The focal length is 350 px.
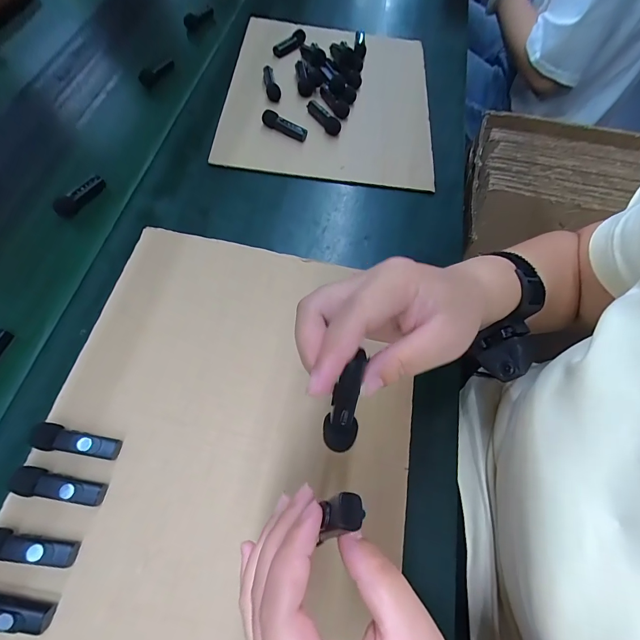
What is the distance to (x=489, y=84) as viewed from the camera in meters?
0.78

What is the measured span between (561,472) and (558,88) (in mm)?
719

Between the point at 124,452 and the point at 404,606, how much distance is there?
0.23 metres

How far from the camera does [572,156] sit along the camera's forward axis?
2.101 feet

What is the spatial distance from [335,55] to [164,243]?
437mm

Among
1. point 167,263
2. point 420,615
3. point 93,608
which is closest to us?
point 420,615

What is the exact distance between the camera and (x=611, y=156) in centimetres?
64.2

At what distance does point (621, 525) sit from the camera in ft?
0.61

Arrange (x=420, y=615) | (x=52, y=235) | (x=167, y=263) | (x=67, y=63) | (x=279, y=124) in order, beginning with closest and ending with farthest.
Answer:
(x=420, y=615) → (x=167, y=263) → (x=52, y=235) → (x=279, y=124) → (x=67, y=63)

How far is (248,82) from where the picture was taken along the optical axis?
503mm

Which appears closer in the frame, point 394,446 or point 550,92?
point 394,446

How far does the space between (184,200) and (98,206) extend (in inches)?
3.86

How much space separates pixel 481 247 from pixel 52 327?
680mm

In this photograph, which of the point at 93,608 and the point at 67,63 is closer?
the point at 93,608

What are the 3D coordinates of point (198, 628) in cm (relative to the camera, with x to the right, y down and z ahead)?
(-8.3, 21.0, 24.1)

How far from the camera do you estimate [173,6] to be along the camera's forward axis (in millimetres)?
621

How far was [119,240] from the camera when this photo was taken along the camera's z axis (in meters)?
0.40

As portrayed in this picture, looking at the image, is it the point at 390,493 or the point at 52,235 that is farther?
the point at 52,235

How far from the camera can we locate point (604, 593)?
7.19 inches

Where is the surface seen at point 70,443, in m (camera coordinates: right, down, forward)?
(-0.190, 0.094, 0.270)

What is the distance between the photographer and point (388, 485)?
295 mm

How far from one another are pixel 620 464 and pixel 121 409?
34.2 centimetres

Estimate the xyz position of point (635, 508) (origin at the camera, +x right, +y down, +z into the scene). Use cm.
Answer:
(16.2, 9.7, 18.2)
